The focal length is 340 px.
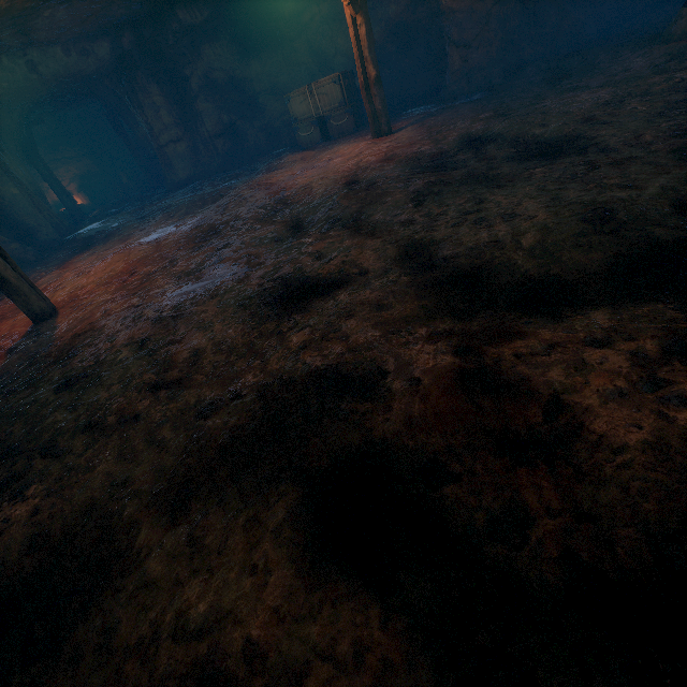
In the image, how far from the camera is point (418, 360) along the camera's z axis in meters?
2.10

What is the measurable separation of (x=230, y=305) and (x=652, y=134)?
5.19 m

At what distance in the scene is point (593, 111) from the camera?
5219mm

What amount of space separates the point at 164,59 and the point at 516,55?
12386 millimetres

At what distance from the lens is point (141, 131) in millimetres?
15906

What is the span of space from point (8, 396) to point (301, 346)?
3.00m

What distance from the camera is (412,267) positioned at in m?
3.23

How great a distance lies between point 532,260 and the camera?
8.72ft

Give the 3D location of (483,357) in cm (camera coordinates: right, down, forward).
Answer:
(77, 8, 189)

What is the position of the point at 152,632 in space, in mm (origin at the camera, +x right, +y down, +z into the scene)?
(-761, 1156, 1372)

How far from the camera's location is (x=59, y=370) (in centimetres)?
347

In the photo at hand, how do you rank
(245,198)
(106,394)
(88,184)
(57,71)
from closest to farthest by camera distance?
(106,394) < (245,198) < (57,71) < (88,184)

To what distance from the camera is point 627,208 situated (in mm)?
2770

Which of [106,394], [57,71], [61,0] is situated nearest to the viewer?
[106,394]

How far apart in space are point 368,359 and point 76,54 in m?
16.4

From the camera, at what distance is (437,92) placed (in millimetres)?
12820

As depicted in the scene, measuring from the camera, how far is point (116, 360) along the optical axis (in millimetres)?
3361

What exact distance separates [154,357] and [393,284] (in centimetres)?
234

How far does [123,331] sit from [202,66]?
14.9 m

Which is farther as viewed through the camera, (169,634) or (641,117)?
(641,117)

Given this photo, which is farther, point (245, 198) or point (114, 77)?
point (114, 77)

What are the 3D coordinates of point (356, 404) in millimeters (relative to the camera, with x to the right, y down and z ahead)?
(80, 360, 2039)

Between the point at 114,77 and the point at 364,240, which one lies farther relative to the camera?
the point at 114,77
